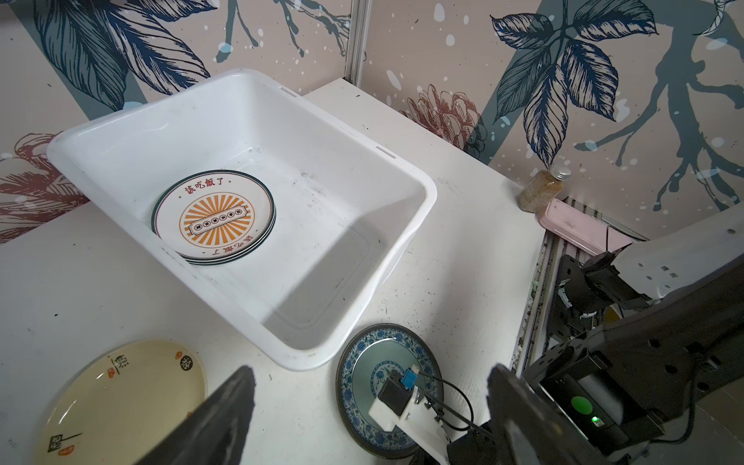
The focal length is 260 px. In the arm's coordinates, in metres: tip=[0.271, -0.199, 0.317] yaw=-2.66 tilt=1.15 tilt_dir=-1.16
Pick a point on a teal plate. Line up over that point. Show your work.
Teal plate: at (386, 347)
Where the gripper would land: (327, 430)
Gap right in the picture ≈ 0.078 m
Gap up in the picture ≈ 0.093 m
Picture right, in the arm's axes = (cos(yaw), sin(yaw)) = (cos(-2.66), sin(-2.66)) = (-0.886, -0.463)
Picture up, in the arm's axes = (-sin(yaw), cos(yaw)) = (0.463, -0.886)
Move = gap right * picture right + gap up * picture up = 0.078 * (-0.886, -0.463) + 0.093 * (0.463, -0.886) = (-0.026, -0.119) m
Target = tip + move = (0.271, -0.199) + (-0.026, -0.119) = (0.245, -0.318) m
Length of the move = sqrt((-0.026)^2 + (-0.119)^2) = 0.122 m
Lined up before the move (within 0.02 m)? 0.122 >= 0.02, so no
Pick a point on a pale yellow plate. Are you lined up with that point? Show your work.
Pale yellow plate: at (138, 391)
Where the gripper would land: (327, 430)
Gap right in the picture ≈ -0.229 m
Gap up in the picture ≈ 0.034 m
Picture right, in the arm's axes = (cos(yaw), sin(yaw)) = (cos(-2.66), sin(-2.66)) = (-0.886, -0.463)
Picture up, in the arm's axes = (-sin(yaw), cos(yaw)) = (0.463, -0.886)
Move = gap right * picture right + gap up * picture up = -0.229 * (-0.886, -0.463) + 0.034 * (0.463, -0.886) = (0.219, 0.076) m
Target = tip + move = (0.271, -0.199) + (0.219, 0.076) = (0.490, -0.123) m
Length of the move = sqrt(0.219^2 + 0.076^2) = 0.232 m
Lined up (within 0.02 m)? 0.232 >= 0.02, so no
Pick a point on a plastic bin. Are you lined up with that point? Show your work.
Plastic bin: at (355, 199)
Where the gripper would land: (327, 430)
Gap right in the picture ≈ 0.020 m
Gap up in the picture ≈ 0.339 m
Picture right, in the arm's axes = (cos(yaw), sin(yaw)) = (cos(-2.66), sin(-2.66)) = (-0.886, -0.463)
Picture up, in the arm's axes = (-sin(yaw), cos(yaw)) = (0.463, -0.886)
Move = gap right * picture right + gap up * picture up = 0.020 * (-0.886, -0.463) + 0.339 * (0.463, -0.886) = (0.139, -0.310) m
Target = tip + move = (0.271, -0.199) + (0.139, -0.310) = (0.410, -0.509) m
Length of the move = sqrt(0.139^2 + (-0.310)^2) = 0.340 m
Lined up (within 0.02 m)? 0.340 >= 0.02, so no
